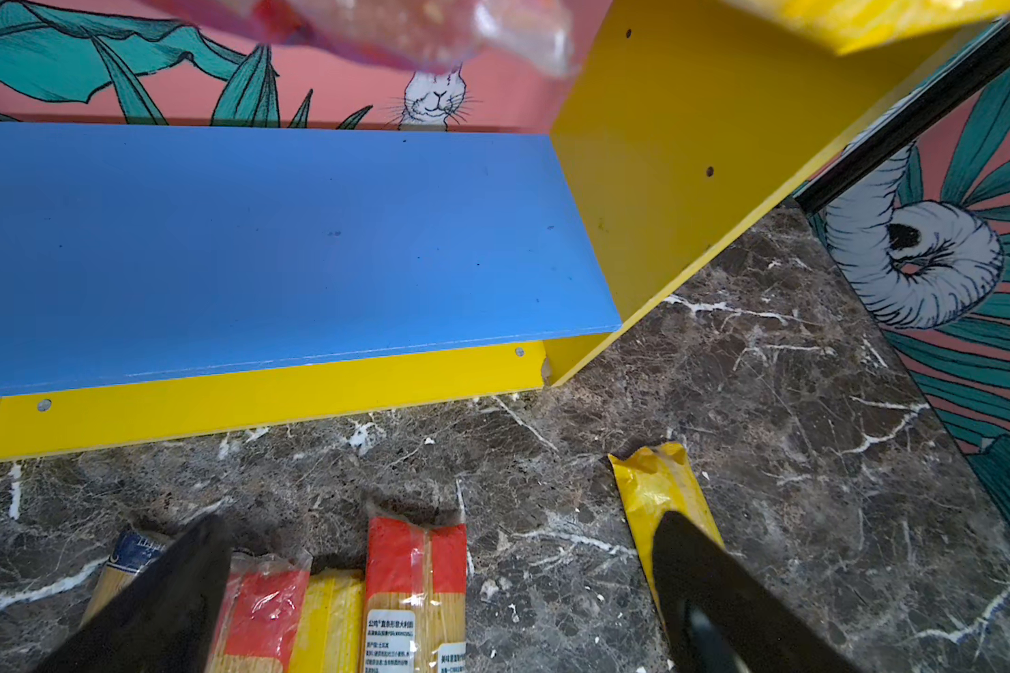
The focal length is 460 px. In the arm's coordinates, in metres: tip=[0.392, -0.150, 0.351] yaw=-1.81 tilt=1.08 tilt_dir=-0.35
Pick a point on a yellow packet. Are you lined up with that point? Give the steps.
Yellow packet: at (325, 653)
Going straight down, the gripper lands at: (358, 593)
Offset right in the image ≈ -0.020 m
Offset up in the image ≈ -0.033 m
Image right, in the arm's axes = (cos(yaw), sin(yaw)) = (cos(-1.81), sin(-1.81)) = (-0.237, -0.972)
Image up, in the arm's axes = (-sin(yaw), cos(yaw)) = (0.972, -0.237)
Move = offset right × image right + offset up × image up = -0.020 × (-0.237, -0.972) + (-0.033) × (0.972, -0.237) = (-0.027, 0.027) m
Goal = tip + move = (0.392, -0.150) + (-0.027, 0.027) = (0.365, -0.123) m
Distance to move = √((-0.027)² + 0.027²) = 0.038 m
Lined up (within 0.02 m)? 0.038 ≥ 0.02, so no
